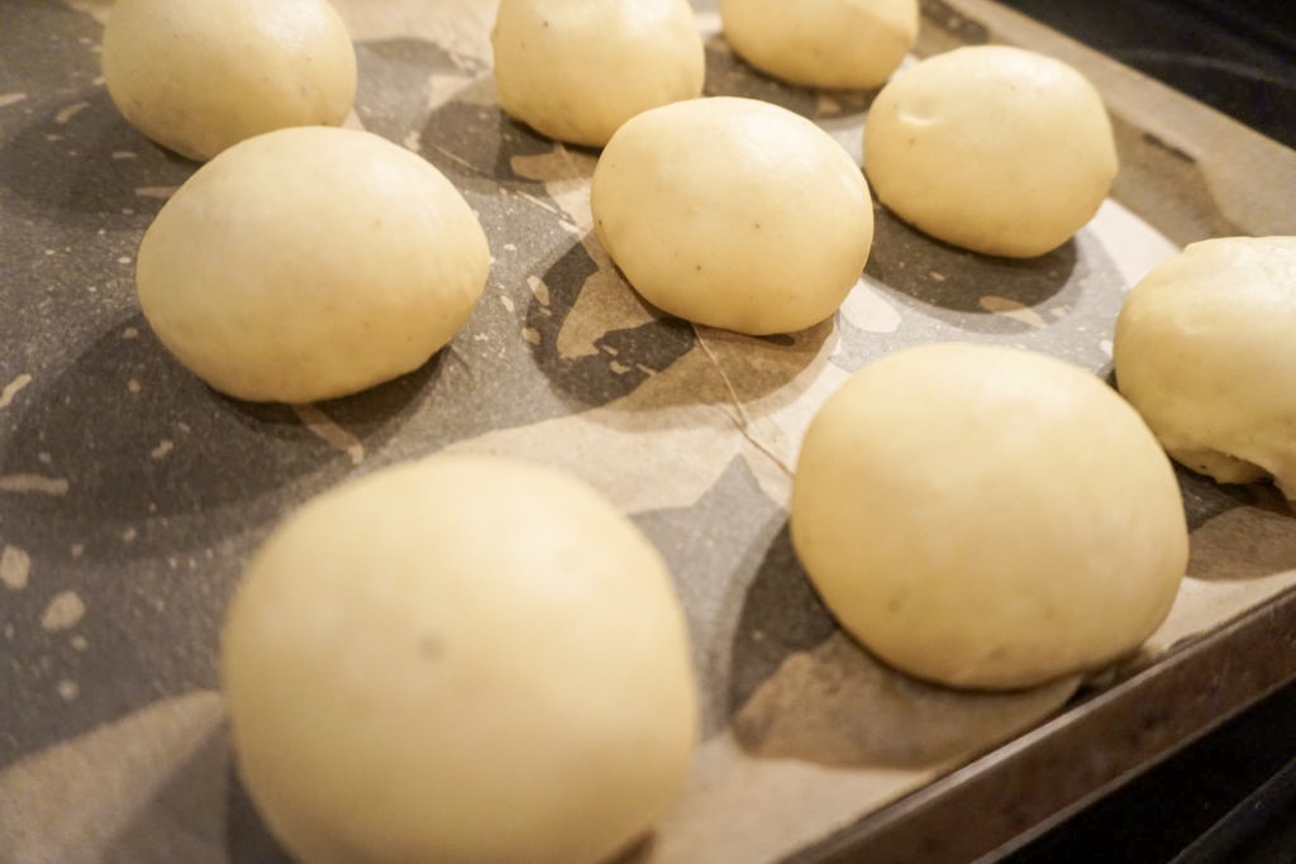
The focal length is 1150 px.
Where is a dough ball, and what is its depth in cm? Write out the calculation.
Location: (989, 515)
Opposite edges: (803, 461), (1180, 573)
Span in pixels = sqrt((1180 - 803)**2 + (573 - 461)**2) = 393 px
Physical span ~ 6.7 cm
Distance = focal length * physical span / span in pixels = 1150 * 6.7 / 393 = 19.6 cm
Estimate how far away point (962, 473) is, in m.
0.193
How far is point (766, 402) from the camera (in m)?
0.251
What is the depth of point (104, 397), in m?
0.231
